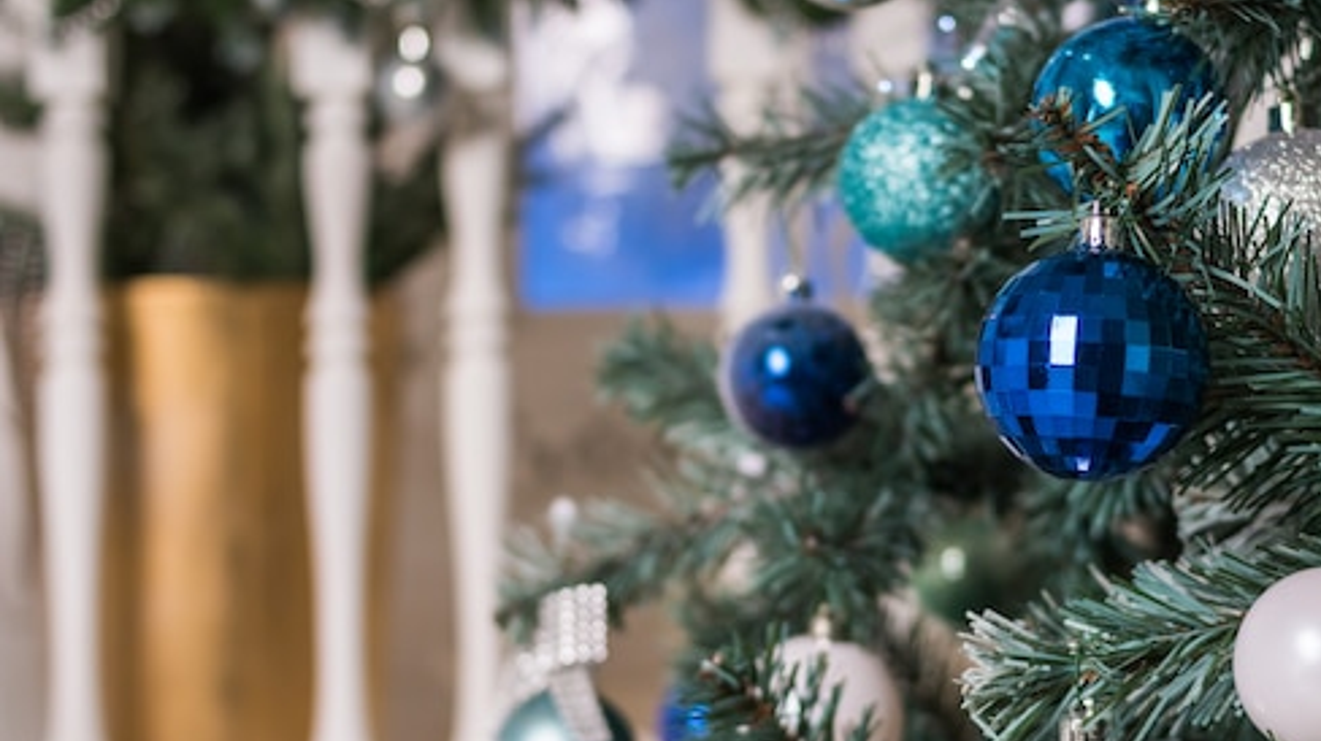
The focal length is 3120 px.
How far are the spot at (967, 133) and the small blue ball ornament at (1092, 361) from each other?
Approximately 18.8 cm

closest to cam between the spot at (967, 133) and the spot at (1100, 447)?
The spot at (1100, 447)

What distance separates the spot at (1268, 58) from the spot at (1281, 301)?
Approximately 11.9 cm

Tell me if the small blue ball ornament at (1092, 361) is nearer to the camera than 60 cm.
No

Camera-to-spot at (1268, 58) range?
Approximately 97.2 cm

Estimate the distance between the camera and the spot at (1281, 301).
Approximately 88.3 cm

